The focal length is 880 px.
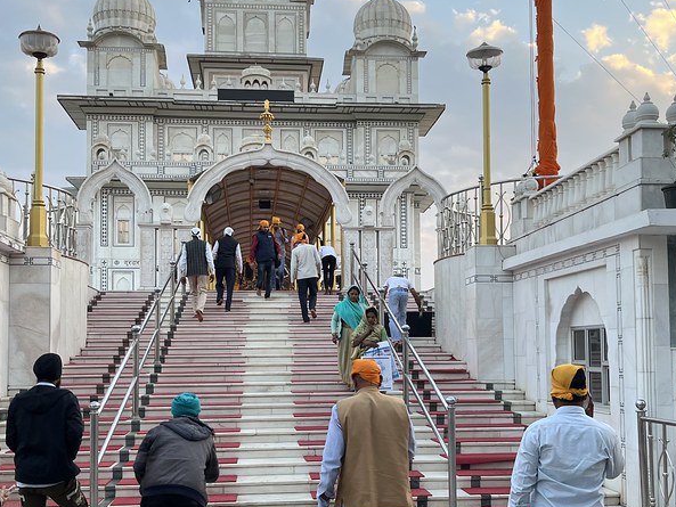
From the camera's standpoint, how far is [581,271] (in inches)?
442

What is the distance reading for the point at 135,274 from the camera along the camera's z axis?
3046cm

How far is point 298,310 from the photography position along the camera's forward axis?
17.2 metres

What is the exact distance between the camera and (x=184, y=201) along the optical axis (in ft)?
107

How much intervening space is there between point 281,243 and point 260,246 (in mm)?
3236

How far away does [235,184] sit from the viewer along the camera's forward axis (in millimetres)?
21899

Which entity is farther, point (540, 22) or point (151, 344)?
point (540, 22)

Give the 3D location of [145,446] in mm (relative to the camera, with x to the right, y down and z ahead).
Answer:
(-1306, 1306, 5883)

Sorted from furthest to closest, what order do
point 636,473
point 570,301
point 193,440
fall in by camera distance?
1. point 570,301
2. point 636,473
3. point 193,440

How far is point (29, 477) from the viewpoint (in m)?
6.31

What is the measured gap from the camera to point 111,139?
33.8m

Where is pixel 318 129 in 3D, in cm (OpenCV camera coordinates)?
(-76, -486, 3472)

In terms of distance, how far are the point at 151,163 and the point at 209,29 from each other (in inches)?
377

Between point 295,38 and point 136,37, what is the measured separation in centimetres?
720

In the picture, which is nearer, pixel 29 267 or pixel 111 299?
pixel 29 267

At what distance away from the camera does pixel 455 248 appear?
51.8 feet

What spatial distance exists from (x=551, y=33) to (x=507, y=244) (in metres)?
4.20

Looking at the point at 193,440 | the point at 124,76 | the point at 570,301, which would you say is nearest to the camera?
the point at 193,440

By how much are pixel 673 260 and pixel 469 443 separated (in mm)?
3459

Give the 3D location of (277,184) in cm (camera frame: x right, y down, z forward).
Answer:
(-154, -177, 2249)

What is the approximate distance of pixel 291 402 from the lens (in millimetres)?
12602

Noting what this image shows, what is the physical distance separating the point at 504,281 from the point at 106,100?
919 inches
